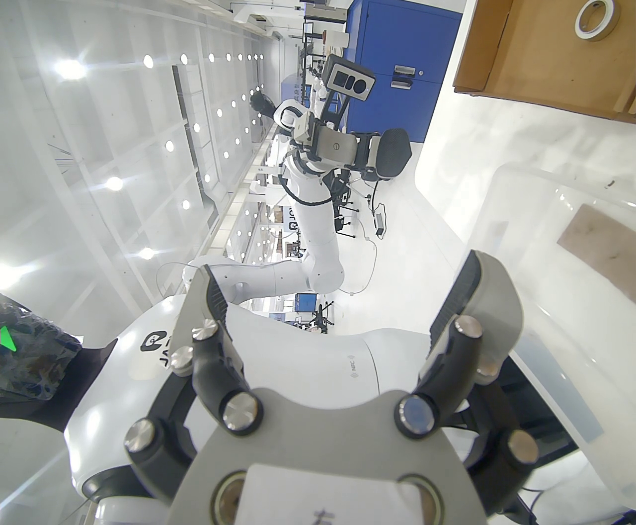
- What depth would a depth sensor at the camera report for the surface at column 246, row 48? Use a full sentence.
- The estimated depth of the surface at column 246, row 48 from the camera is 5.25 m.
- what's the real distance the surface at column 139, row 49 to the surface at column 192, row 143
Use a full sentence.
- The distance of the surface at column 139, row 49 from the surface at column 192, row 143 is about 1.45 m.
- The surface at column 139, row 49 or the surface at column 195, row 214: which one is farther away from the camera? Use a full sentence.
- For the surface at column 139, row 49 versus the surface at column 195, row 214, the deeper object is the surface at column 195, row 214.
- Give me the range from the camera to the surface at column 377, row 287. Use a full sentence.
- Measured from the camera, the surface at column 377, row 287 is 2.64 m away.
